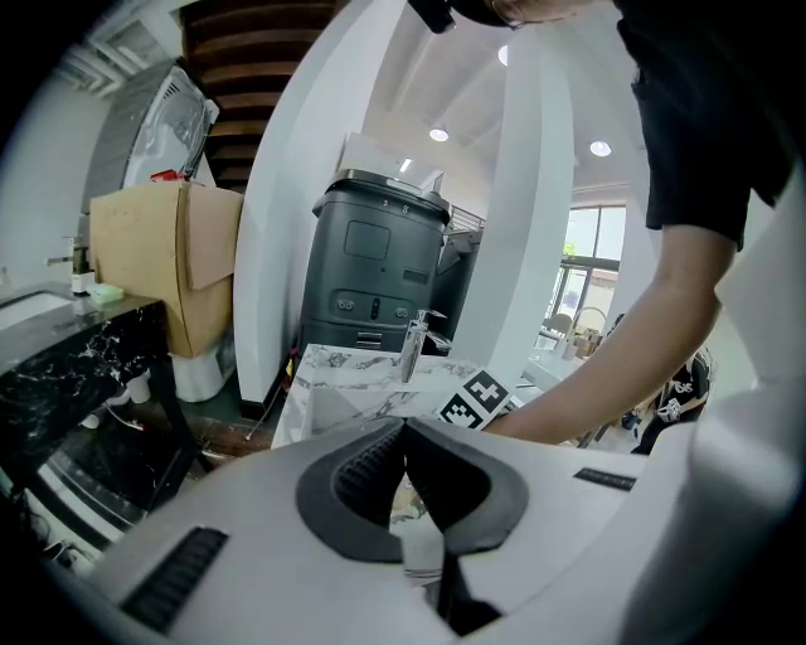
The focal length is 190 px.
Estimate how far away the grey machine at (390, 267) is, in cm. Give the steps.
Physical size: about 52.1 cm
Edge pixels: (309, 258), (437, 273)
Apparent size = sqrt((437 - 309)^2 + (273 - 258)^2) = 129 px
Depth = focal length * physical size / apparent size = 190 * 52.1 / 129 = 76.7 cm
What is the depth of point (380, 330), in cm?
77.1
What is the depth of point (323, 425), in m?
0.364
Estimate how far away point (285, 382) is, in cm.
78.8
